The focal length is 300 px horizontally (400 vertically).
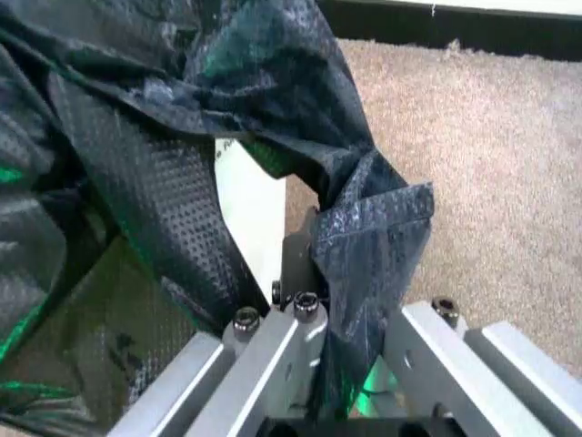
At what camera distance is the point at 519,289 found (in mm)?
302

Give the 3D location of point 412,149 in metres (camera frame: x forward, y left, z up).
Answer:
(0.389, -0.163, 0.068)

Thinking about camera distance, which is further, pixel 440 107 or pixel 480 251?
pixel 440 107

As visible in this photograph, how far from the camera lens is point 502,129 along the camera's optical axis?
39.7 cm

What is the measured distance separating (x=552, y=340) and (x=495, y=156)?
0.591 feet

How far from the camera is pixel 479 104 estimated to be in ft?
1.376

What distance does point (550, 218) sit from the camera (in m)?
0.336

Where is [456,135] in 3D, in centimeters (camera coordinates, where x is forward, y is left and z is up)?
(39.6, -22.7, 8.5)

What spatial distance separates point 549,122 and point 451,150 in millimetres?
148

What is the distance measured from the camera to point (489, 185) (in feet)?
1.178

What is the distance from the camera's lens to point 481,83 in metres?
0.438

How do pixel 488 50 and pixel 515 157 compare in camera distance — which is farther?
pixel 488 50

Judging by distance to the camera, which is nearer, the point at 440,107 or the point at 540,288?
the point at 540,288

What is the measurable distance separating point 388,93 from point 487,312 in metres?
0.261

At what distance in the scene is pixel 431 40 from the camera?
472 millimetres

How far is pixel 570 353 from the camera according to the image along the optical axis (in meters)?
0.273

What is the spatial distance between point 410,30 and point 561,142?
240 mm
